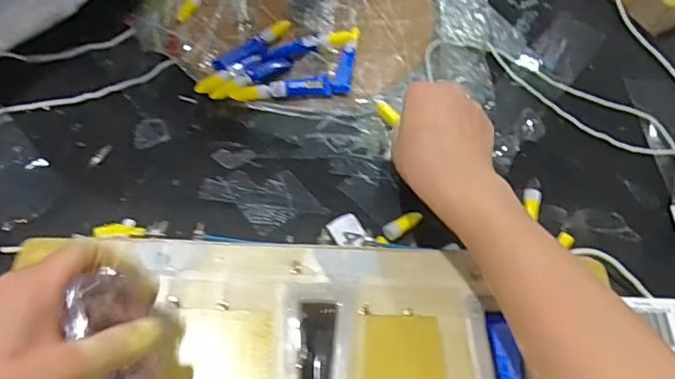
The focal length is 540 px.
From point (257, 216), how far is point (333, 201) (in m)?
0.062

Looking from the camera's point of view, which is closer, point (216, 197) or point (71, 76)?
point (216, 197)

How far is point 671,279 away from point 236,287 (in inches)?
13.02

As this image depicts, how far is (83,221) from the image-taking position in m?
0.409

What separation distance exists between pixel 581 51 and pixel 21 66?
540mm

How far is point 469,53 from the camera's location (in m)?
0.530

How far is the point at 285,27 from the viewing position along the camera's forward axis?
1.748 feet

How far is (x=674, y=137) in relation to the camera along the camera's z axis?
48.3cm

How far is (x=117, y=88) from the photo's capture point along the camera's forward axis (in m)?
0.484

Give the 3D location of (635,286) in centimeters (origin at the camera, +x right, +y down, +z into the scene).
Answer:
(21.9, 7.1, 39.6)

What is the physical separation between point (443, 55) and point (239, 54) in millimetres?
197

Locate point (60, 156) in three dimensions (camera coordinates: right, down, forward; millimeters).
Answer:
(-229, -27, 445)

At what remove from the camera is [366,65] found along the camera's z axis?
0.515 metres

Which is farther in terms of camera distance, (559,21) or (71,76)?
(559,21)

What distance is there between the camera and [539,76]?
0.523 metres

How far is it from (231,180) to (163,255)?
3.92 inches

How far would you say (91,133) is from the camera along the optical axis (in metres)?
0.458

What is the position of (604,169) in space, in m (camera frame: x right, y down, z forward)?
(0.232, -0.018, 0.467)

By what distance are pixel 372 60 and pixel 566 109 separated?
7.41 inches

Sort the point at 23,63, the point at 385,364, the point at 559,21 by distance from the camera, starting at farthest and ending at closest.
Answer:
the point at 559,21, the point at 23,63, the point at 385,364

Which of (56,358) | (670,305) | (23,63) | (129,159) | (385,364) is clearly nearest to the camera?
(56,358)

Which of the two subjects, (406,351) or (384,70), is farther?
(384,70)

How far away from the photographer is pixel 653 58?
1.805 ft
